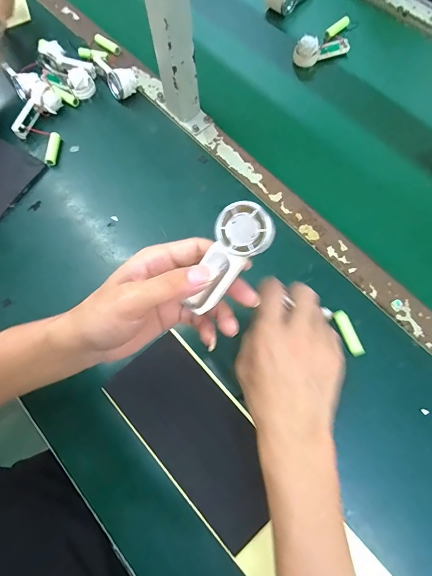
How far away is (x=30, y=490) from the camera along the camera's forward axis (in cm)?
38.7

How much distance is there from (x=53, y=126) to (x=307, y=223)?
43.7cm

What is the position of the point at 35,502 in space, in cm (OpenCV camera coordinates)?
(-19.5, 23.1, 37.2)

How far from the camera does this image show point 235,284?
296 mm

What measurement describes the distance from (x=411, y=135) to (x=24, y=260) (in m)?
0.613

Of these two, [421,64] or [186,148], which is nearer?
[186,148]

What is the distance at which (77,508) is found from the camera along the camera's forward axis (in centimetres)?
41.8

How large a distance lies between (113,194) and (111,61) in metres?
0.258

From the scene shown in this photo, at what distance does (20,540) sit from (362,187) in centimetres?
66.2

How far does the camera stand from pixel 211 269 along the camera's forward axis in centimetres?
25.8

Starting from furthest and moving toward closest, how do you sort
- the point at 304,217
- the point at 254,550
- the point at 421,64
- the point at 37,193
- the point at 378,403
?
the point at 421,64 > the point at 37,193 > the point at 304,217 > the point at 378,403 > the point at 254,550

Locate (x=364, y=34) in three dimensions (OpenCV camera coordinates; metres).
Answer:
(0.254, -0.436, 0.592)

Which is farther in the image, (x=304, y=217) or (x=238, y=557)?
(x=304, y=217)

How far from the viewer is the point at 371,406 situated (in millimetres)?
395

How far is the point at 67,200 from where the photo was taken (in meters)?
0.508

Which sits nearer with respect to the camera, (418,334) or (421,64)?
(418,334)

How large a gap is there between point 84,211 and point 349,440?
0.456 metres

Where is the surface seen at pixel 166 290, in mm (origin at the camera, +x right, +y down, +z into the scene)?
(-36, 2, 251)

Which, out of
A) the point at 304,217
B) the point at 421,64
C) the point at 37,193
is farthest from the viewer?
the point at 421,64

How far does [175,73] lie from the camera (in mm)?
464

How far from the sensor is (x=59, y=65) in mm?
576

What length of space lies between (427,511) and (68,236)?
1.783 feet

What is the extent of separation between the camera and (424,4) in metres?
0.614
